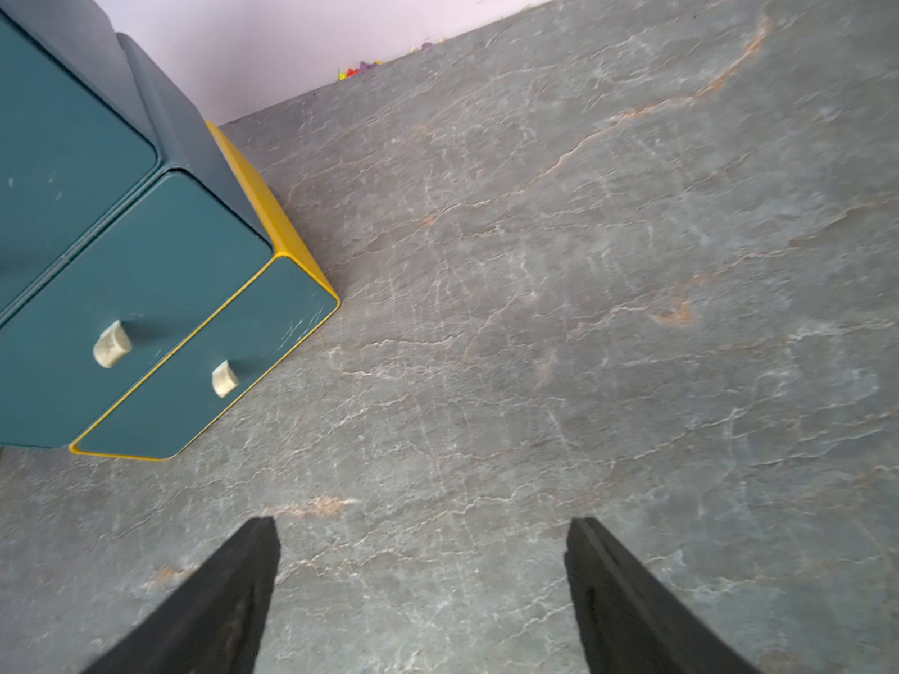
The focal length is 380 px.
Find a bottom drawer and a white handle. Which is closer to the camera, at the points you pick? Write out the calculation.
Bottom drawer: at (281, 305), depth ≈ 26.4 cm
White handle: at (113, 347), depth ≈ 19.5 cm
Depths: 19.5 < 26.4
Answer: white handle
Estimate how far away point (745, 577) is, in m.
0.168
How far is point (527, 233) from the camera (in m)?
0.270
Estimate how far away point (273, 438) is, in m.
0.280
